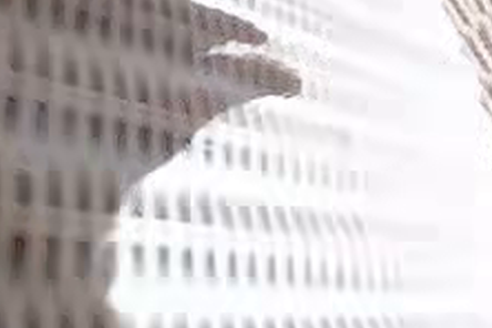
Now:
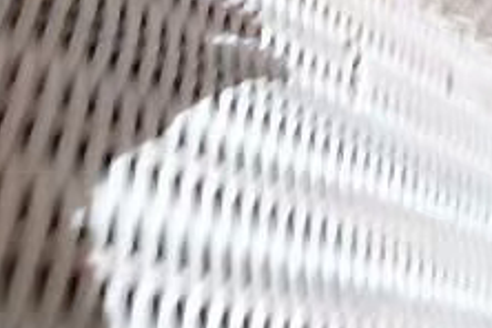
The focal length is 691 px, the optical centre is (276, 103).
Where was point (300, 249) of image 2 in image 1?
[136, 60]
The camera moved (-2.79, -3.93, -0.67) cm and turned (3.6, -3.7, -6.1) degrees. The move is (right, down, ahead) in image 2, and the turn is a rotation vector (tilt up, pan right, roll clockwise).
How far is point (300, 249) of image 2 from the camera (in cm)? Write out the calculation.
In image 1: (136, 60)
Lens distortion: small
Without the rotation = (136, 60) rotated by (-3.6, 3.7, 6.1) degrees = (185, 92)
Shift in y = 92 - 249 = -157 px
Pixels from centre = 92 - 103 = -11 px
Depth = (focal length · move down - pixels from centre · move ahead) / shift = (691 · (-3.93) - (-11) · (-0.67)) / (-157) = (-2715.63 - 7.37) / (-157) = -2723 / (-157) = 17.3 cm
